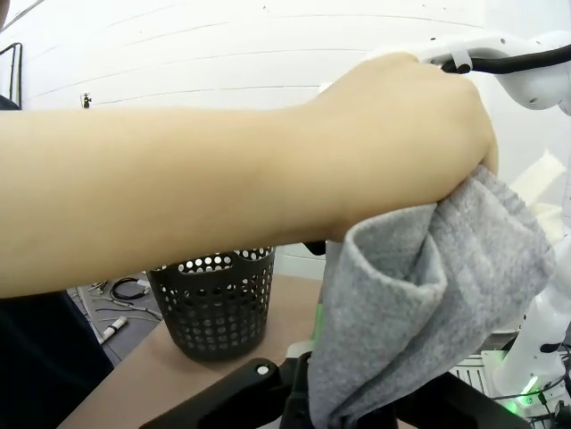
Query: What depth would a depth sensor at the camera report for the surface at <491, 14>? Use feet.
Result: That's 4.2 feet.
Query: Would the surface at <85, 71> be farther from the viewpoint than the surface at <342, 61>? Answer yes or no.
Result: Yes.
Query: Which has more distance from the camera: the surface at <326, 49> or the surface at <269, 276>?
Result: The surface at <326, 49>, it's more distant.
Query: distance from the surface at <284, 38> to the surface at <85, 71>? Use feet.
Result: They're about 5.1 feet apart.
